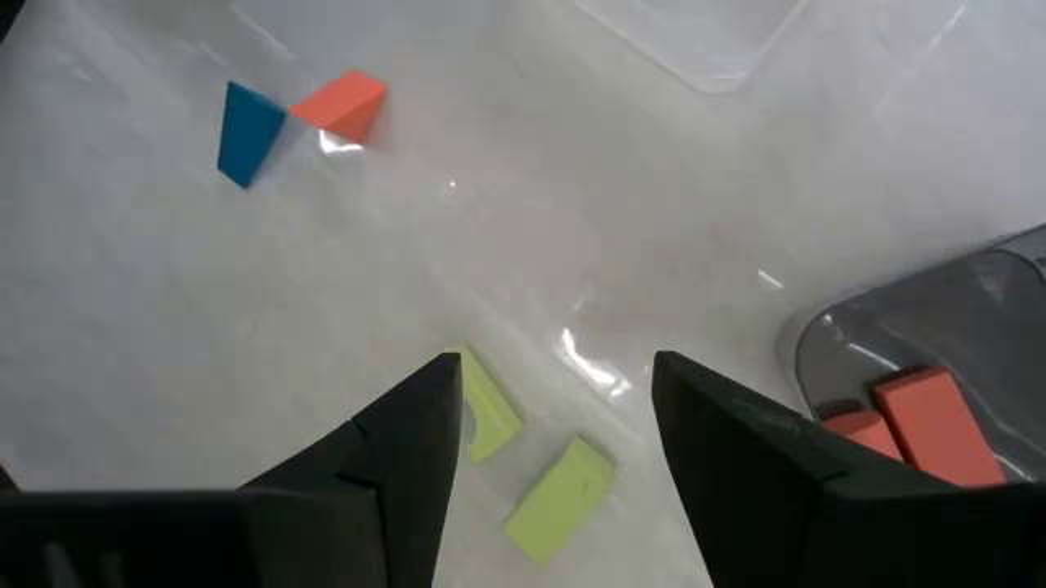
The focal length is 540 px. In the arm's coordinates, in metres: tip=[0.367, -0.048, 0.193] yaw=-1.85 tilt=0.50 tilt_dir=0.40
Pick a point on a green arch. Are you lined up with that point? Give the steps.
Green arch: pixel (486, 409)
Where the gripper would land: (652, 333)
Error right in the image ≈ -0.085 m
Error up in the image ≈ -0.042 m
Image right, in the arm's axes = (cos(yaw), sin(yaw)) = (cos(-1.85), sin(-1.85)) = (-0.276, -0.961)
Image up, in the arm's axes = (-sin(yaw), cos(yaw)) = (0.961, -0.276)
Move = error right · image right + error up · image up = -0.085 · (-0.276, -0.961) + (-0.042) · (0.961, -0.276) = (-0.017, 0.093) m
New position = tip + move = (0.367, -0.048) + (-0.017, 0.093) = (0.350, 0.045) m
Length of the move = √((-0.017)² + 0.093²) = 0.095 m
Lined up (within 0.02 m)? 0.095 ≥ 0.02, so no
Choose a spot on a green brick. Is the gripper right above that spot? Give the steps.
Green brick: pixel (559, 495)
Where the gripper would land: (652, 333)
Error right in the image ≈ -0.045 m
Error up in the image ≈ -0.086 m
Image right, in the arm's axes = (cos(yaw), sin(yaw)) = (cos(-1.85), sin(-1.85)) = (-0.276, -0.961)
Image up, in the arm's axes = (-sin(yaw), cos(yaw)) = (0.961, -0.276)
Move = error right · image right + error up · image up = -0.045 · (-0.276, -0.961) + (-0.086) · (0.961, -0.276) = (-0.070, 0.067) m
New position = tip + move = (0.367, -0.048) + (-0.070, 0.067) = (0.297, 0.019) m
Length of the move = √((-0.070)² + 0.067²) = 0.097 m
Lined up (within 0.02 m)? 0.097 ≥ 0.02, so no
